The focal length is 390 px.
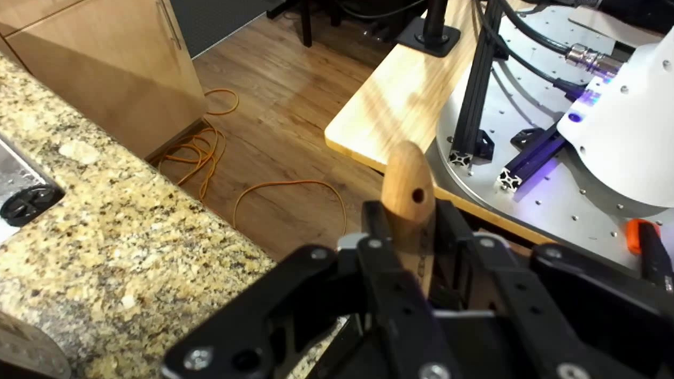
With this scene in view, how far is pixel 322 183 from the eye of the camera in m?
1.586

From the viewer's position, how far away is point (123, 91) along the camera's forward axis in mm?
1325

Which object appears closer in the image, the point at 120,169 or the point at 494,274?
the point at 494,274

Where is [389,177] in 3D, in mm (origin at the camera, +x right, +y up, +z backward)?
(22, 5, -166)

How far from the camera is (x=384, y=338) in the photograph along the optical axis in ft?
0.273

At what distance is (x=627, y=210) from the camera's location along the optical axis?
1.425ft

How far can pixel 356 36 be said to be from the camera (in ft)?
7.154

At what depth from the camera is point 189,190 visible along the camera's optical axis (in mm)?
1569

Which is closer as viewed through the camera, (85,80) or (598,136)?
(598,136)

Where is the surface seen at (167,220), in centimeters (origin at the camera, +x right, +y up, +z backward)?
(-20.8, -3.8, -48.2)

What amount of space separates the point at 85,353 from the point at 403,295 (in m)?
0.424

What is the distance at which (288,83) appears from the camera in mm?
1952

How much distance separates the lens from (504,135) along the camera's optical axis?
0.500 meters

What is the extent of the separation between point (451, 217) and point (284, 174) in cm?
148.9

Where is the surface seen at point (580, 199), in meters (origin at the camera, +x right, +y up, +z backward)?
(0.276, -0.012, -0.443)

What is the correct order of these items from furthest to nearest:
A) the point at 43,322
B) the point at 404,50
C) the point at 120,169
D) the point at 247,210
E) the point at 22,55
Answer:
1. the point at 247,210
2. the point at 22,55
3. the point at 404,50
4. the point at 120,169
5. the point at 43,322

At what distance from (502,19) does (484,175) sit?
1.086ft

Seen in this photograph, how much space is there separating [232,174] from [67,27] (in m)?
0.725

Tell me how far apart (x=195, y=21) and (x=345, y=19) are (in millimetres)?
822

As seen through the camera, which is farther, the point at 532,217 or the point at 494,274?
the point at 532,217

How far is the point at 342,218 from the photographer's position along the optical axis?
1491 mm

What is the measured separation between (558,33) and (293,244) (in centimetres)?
104.9

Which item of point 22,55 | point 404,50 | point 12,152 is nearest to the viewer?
point 404,50
